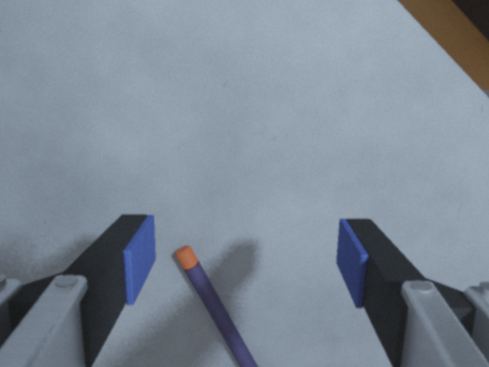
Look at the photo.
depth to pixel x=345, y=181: 22.0 cm
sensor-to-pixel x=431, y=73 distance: 20.3 cm
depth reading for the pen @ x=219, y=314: 23.5 cm
